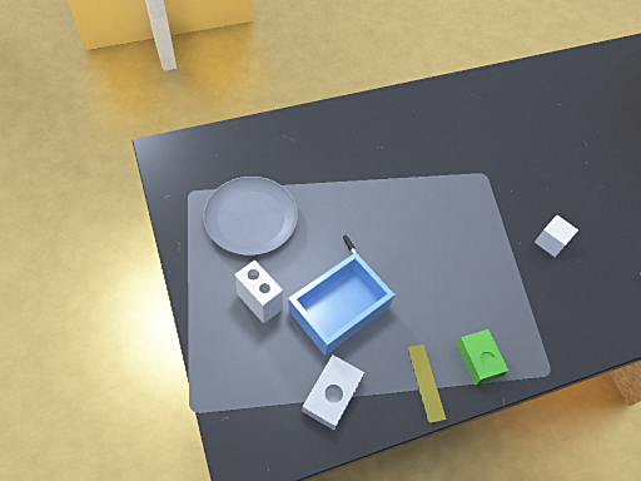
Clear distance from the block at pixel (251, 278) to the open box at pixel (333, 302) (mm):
9 mm
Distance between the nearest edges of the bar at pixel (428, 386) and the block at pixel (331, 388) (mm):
75 mm
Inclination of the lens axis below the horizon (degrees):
59°
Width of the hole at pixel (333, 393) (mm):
25 mm
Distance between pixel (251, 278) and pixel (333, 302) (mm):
130 mm
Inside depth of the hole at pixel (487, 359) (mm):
4 mm
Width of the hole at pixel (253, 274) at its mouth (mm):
18 mm
